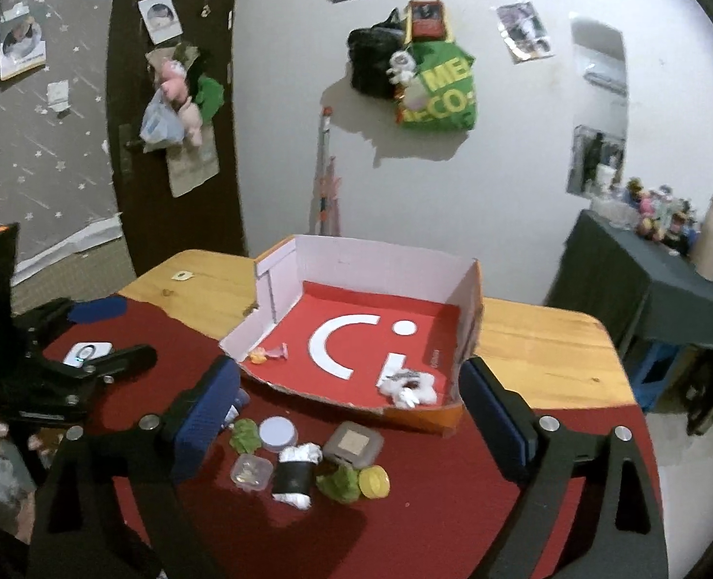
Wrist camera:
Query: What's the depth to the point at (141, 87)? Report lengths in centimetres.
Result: The camera is 79.3 centimetres from the point at (141, 87).
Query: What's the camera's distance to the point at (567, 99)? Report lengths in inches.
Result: I'd estimate 33.7 inches.
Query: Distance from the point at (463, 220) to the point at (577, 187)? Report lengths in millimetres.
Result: They're about 594 millimetres apart.
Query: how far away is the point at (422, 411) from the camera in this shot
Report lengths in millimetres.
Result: That's 239 millimetres.
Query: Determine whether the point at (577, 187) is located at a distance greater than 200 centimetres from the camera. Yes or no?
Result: No.
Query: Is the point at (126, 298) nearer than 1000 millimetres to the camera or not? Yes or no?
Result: Yes.
